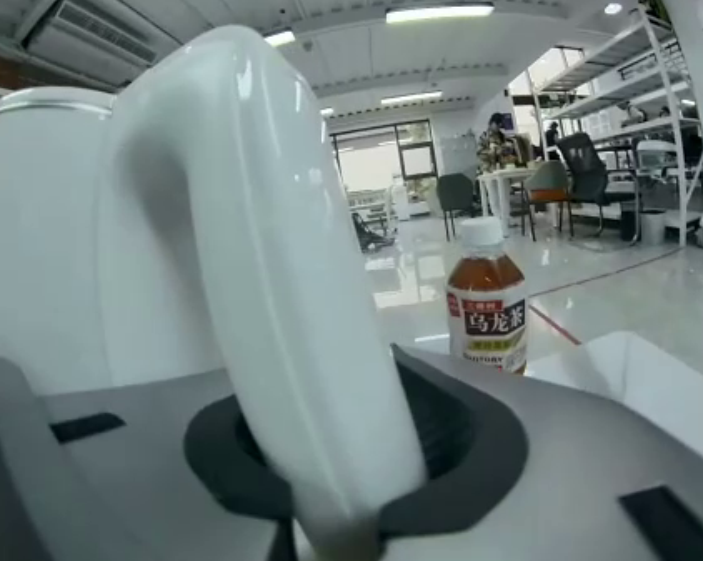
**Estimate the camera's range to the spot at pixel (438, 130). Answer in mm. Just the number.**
4475

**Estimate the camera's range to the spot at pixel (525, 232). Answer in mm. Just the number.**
2685

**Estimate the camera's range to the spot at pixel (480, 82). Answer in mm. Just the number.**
3621

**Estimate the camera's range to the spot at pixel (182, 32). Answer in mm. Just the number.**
1780

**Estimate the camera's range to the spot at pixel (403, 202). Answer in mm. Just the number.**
5139

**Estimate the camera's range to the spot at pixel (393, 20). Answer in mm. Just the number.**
1803

